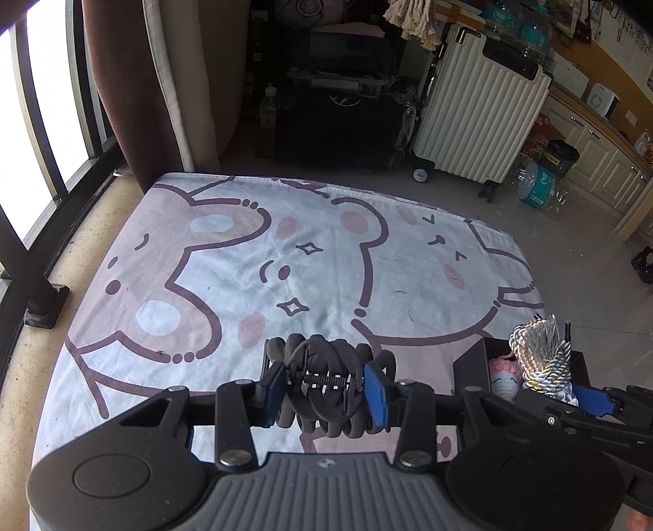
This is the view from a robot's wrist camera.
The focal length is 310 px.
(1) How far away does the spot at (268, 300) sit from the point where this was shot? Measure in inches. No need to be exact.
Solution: Around 14 in.
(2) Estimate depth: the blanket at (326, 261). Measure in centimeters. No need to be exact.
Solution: About 41 cm.
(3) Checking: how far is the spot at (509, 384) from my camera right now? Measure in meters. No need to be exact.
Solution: It's 0.28 m away.
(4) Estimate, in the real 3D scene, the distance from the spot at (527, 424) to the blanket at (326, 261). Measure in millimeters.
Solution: approx 359 mm
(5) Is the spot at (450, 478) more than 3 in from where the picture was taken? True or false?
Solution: false
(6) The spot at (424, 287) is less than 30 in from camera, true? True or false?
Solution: true
